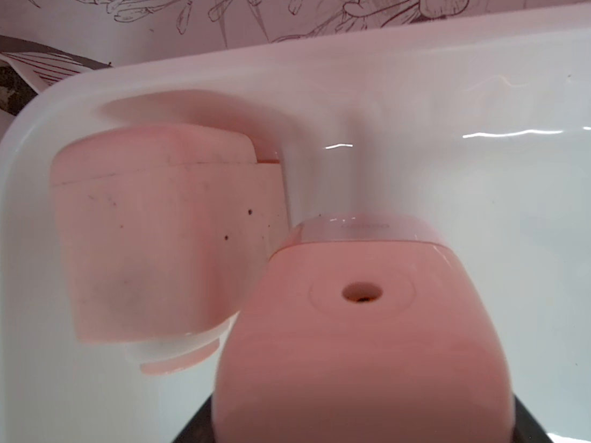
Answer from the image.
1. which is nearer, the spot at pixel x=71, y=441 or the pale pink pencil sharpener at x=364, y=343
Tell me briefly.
Should be the pale pink pencil sharpener at x=364, y=343.
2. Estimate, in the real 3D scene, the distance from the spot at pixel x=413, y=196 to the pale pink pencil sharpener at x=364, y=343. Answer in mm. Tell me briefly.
Estimated: 106 millimetres.
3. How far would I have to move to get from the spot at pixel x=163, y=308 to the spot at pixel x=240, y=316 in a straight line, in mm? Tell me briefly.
Looks like 54 millimetres.
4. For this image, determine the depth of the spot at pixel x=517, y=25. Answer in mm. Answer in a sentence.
The depth is 82 millimetres.
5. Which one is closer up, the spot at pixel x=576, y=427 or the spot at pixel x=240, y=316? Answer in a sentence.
Pretty sure it's the spot at pixel x=240, y=316.
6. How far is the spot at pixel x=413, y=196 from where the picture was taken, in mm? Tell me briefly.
Close to 157 millimetres.
